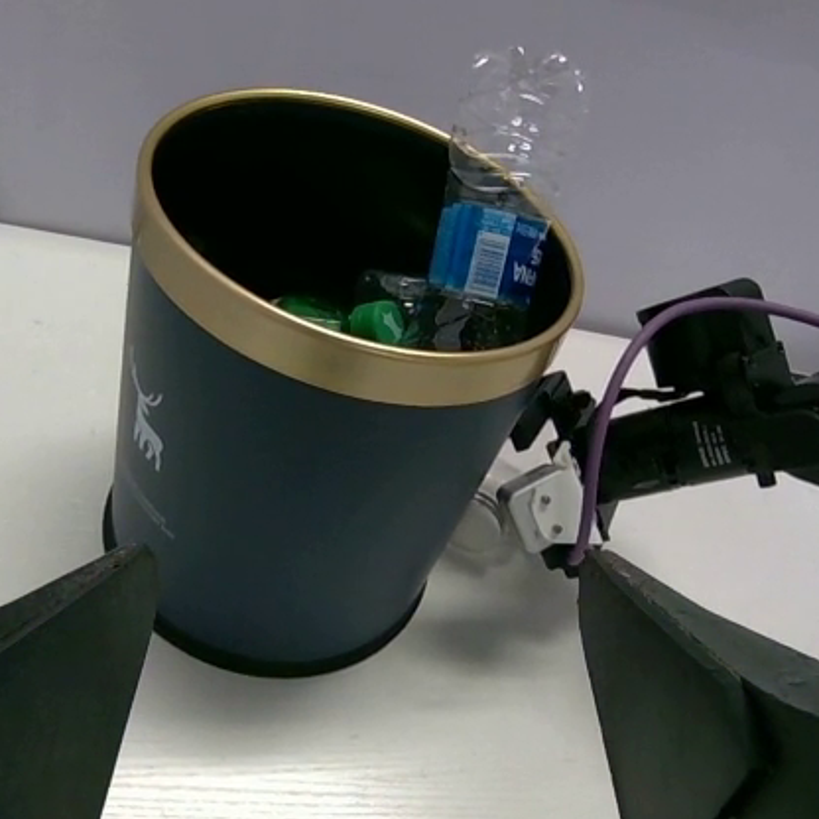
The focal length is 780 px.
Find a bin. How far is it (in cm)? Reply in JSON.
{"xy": [302, 463], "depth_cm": 34.4}
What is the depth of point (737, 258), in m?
0.828
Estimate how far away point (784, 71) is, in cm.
67.6
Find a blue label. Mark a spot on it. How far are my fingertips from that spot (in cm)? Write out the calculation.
Where the fingertips would meet: pixel (362, 567), depth: about 14.9 cm
Blue label: pixel (487, 256), depth: about 38.8 cm
Ahead = object depth - fingertip depth = 38.8 - 14.9 = 23.9 cm
Right of the fingertips: about 5.4 cm
Down from the fingertips: about -12.9 cm
Distance = sqrt(ahead^2 + right^2 + down^2) = sqrt(23.9^2 + 5.4^2 + (-12.9)^2) = 27.7 cm
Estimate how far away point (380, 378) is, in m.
0.308
